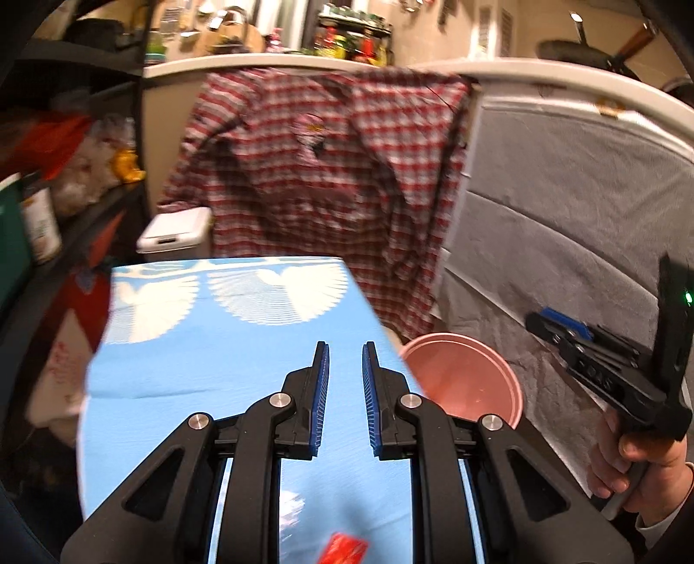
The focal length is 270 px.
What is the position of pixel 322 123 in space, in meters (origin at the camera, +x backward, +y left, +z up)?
(-0.624, 0.067, 0.425)

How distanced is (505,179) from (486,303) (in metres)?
0.257

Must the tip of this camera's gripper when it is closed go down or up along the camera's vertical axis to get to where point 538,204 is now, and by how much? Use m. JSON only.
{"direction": "up", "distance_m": 0.172}

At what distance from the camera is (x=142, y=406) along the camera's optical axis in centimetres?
24.1

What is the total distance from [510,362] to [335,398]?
1.211ft

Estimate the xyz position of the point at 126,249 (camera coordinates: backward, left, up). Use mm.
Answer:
(-645, 724, 109)

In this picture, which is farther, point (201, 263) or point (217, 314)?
point (201, 263)

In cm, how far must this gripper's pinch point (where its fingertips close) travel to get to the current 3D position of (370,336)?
28.7

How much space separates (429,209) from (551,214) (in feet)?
0.973

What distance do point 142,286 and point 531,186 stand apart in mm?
747

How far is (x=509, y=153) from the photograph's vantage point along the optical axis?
1.319 ft

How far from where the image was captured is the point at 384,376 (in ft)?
0.298

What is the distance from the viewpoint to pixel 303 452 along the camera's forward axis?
0.206 ft

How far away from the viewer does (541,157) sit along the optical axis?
0.335 metres

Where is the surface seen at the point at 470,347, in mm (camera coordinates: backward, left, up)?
(-494, -251, -133)

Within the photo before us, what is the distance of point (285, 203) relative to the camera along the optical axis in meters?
0.762

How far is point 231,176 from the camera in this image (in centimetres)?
72.3

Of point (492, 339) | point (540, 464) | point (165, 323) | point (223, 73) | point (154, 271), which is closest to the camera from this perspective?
point (540, 464)

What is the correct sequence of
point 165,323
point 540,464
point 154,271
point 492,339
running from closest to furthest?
1. point 540,464
2. point 165,323
3. point 154,271
4. point 492,339

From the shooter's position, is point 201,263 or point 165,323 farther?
point 201,263

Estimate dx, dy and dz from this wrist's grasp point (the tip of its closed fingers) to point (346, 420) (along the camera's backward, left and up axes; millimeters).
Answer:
(-157, 1, -128)

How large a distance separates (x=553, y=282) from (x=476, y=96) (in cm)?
43.1

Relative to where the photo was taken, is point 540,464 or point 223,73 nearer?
point 540,464

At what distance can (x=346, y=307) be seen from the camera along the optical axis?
0.467 metres

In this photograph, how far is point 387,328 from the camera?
2.971 ft

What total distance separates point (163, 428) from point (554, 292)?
0.606 m

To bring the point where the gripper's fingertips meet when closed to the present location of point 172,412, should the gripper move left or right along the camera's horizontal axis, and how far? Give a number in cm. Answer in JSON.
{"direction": "left", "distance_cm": 21.7}
